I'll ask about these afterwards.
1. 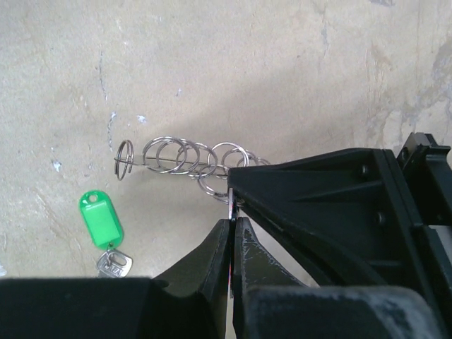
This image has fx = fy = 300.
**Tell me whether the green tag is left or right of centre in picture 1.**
Left.

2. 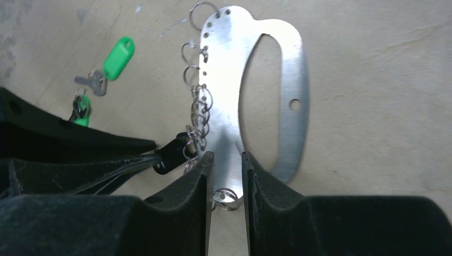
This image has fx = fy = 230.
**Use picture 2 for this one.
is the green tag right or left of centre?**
Left.

